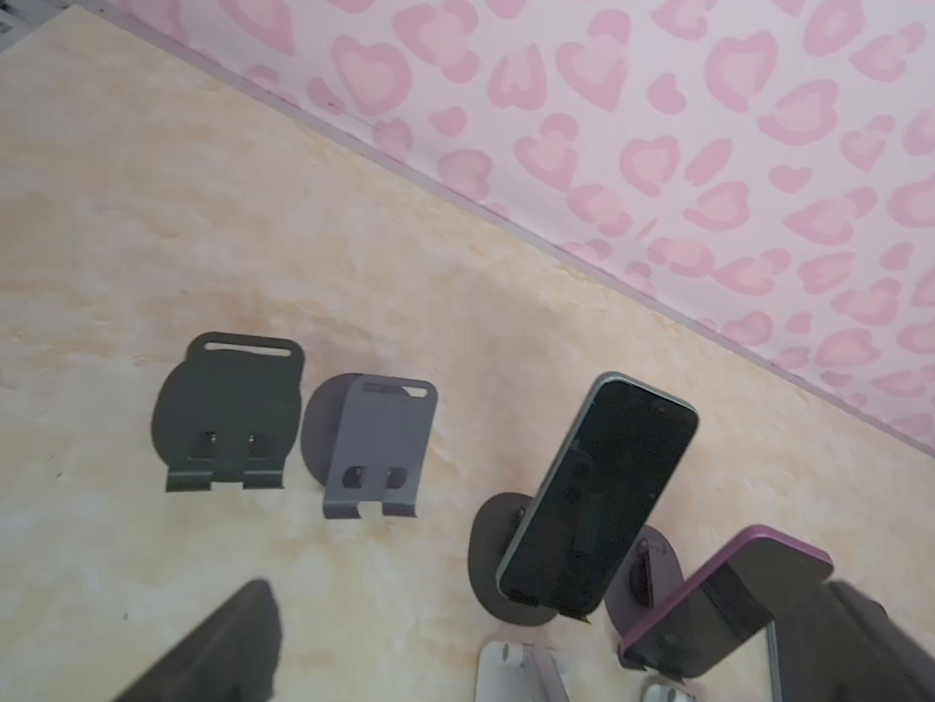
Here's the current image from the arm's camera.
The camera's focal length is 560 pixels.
Query: Would a gripper starting at the right edge of the image have less or more risk of hitting the back phone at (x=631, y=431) than one at the left edge?
Result: More.
Query: If the back phone were shoved to the left across the picture, would it head toward the middle or the edge?
Result: The middle.
